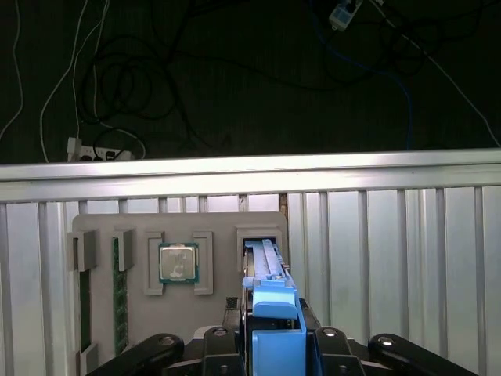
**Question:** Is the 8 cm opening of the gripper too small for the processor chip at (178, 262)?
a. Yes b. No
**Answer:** b

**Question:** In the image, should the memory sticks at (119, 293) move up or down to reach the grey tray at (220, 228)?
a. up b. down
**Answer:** a

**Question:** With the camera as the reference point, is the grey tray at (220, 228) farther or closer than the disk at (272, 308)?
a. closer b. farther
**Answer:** b

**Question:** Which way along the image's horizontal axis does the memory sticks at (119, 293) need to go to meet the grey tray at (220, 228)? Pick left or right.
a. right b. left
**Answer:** a

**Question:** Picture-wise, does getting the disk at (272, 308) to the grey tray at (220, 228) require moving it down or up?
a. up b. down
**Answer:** a

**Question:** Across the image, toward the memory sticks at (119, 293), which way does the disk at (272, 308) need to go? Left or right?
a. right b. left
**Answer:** b

